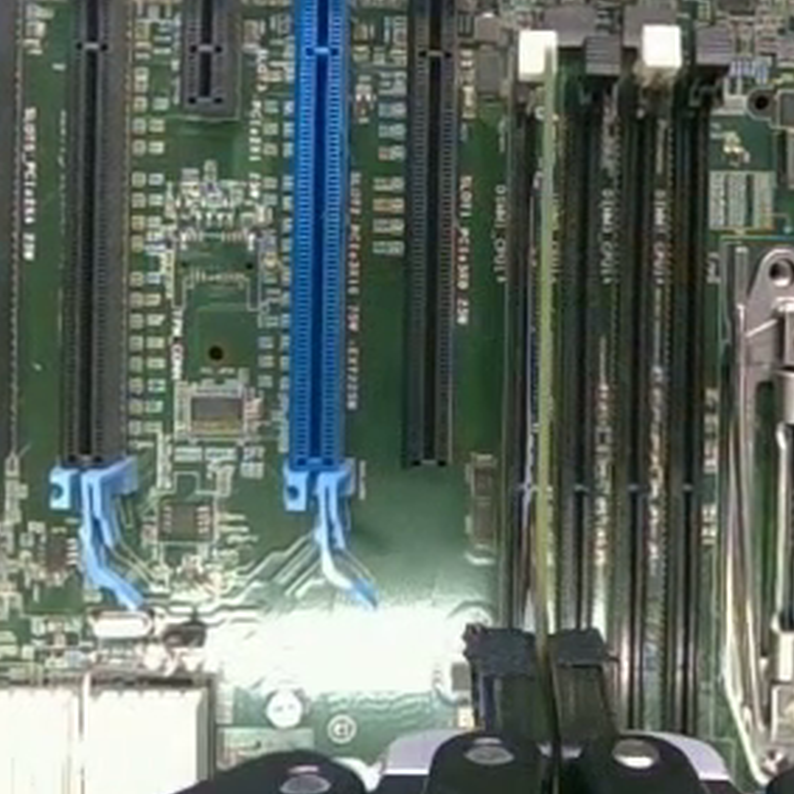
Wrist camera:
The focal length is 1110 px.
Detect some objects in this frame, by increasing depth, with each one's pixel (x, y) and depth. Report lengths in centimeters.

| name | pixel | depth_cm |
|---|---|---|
| black PCIe slot | [641, 113] | 20.7 |
| black PCIe slot | [582, 180] | 21.0 |
| black RAM slot | [685, 382] | 21.0 |

